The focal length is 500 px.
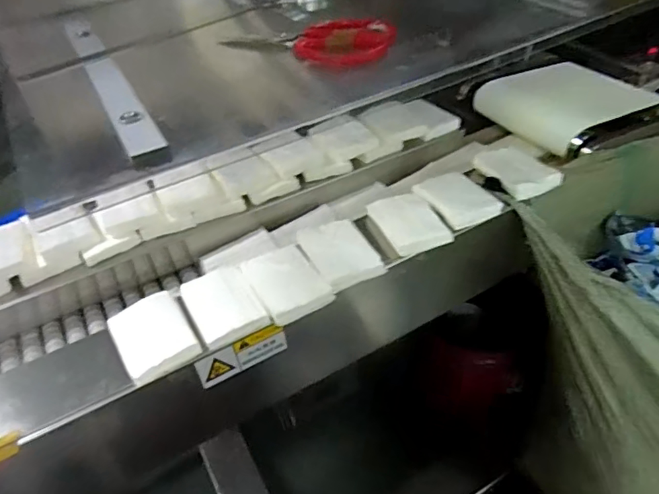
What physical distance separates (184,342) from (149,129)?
0.23 metres

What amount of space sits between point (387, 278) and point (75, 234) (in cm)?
110.7

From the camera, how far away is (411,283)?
63.40 inches

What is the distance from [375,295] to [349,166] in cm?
92.3

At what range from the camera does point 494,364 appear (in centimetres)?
126.6

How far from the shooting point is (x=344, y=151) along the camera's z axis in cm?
76.8

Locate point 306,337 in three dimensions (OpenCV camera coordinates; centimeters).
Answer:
(-6.4, 24.9, 139.1)

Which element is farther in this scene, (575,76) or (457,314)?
(457,314)

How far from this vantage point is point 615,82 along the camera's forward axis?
2.928 ft

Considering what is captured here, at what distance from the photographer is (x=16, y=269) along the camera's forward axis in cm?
63.3

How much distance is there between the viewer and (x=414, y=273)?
160.4cm

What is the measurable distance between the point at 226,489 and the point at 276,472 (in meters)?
0.13

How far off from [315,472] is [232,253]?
2.668 ft

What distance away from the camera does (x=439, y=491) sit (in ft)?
4.13

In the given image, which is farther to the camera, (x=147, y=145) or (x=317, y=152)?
(x=317, y=152)

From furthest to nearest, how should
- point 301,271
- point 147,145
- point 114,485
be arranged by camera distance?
point 114,485 > point 301,271 > point 147,145

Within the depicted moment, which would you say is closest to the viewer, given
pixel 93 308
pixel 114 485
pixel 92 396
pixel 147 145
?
pixel 147 145

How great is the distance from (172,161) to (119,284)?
1.297 ft

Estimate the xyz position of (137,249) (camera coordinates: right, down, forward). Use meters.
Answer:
(-0.266, 0.004, 0.693)

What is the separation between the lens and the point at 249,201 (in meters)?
0.72

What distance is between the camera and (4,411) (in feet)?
1.72

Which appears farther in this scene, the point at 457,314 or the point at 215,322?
the point at 457,314

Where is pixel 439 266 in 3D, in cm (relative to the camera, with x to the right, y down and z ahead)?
(34.4, 6.1, 158.9)
